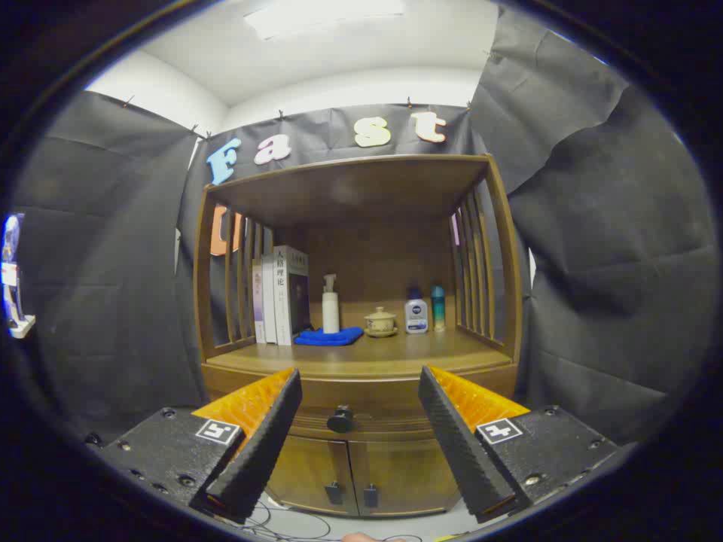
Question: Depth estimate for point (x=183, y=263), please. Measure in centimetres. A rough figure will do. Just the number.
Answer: 102

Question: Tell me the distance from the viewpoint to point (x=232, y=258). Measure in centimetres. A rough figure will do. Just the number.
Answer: 50

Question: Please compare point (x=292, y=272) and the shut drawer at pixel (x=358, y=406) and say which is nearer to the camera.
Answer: shut drawer at pixel (x=358, y=406)

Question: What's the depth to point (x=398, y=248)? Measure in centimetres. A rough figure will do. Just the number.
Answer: 67

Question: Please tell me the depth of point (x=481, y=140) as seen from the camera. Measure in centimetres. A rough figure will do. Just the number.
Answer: 103

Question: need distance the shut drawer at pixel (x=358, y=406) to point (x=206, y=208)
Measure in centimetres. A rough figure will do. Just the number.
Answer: 51

